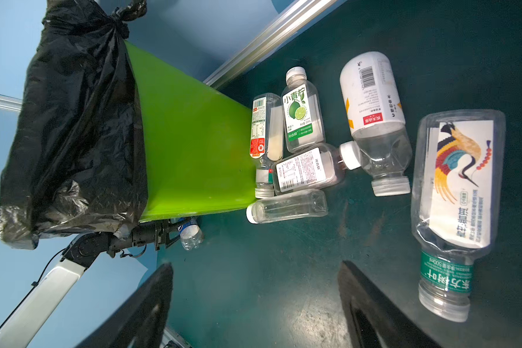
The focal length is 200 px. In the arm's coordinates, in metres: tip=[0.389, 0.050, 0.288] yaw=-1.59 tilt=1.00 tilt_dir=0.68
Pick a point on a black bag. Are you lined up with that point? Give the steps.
Black bag: pixel (74, 184)
Where the gripper would land if lowered vertically: (383, 231)
Error right in the picture: about -0.197 m
Error up in the picture: about 0.053 m
Picture right, in the arm's axes = (cos(yaw), sin(yaw)) = (cos(-1.59), sin(-1.59)) = (-0.019, -1.000)
Picture up, in the arm's axes = (-sin(yaw), cos(yaw)) = (1.000, -0.019)
Move = error right * picture right + error up * picture up = -0.197 * (-0.019, -1.000) + 0.053 * (1.000, -0.019) = (0.057, 0.196) m
Goal = tip + move = (0.389, 0.050) + (0.057, 0.196) = (0.446, 0.246) m
Length of the move = sqrt(0.057^2 + 0.196^2) = 0.204 m
Lined up (within 0.02 m)? 0.204 >= 0.02, so no
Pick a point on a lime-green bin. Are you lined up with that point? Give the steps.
Lime-green bin: pixel (196, 124)
Where the gripper would land if lowered vertically: (383, 231)
Error right in the picture: about -0.224 m
Error up in the picture: about 0.170 m
Picture right, in the arm's axes = (cos(yaw), sin(yaw)) = (cos(-1.59), sin(-1.59)) = (-0.019, -1.000)
Picture up, in the arm's axes = (-sin(yaw), cos(yaw)) = (1.000, -0.019)
Move = error right * picture right + error up * picture up = -0.224 * (-0.019, -1.000) + 0.170 * (1.000, -0.019) = (0.174, 0.221) m
Goal = tip + move = (0.389, 0.050) + (0.174, 0.221) = (0.563, 0.271) m
Length of the move = sqrt(0.174^2 + 0.221^2) = 0.281 m
Lined up (within 0.02 m)? 0.281 >= 0.02, so no
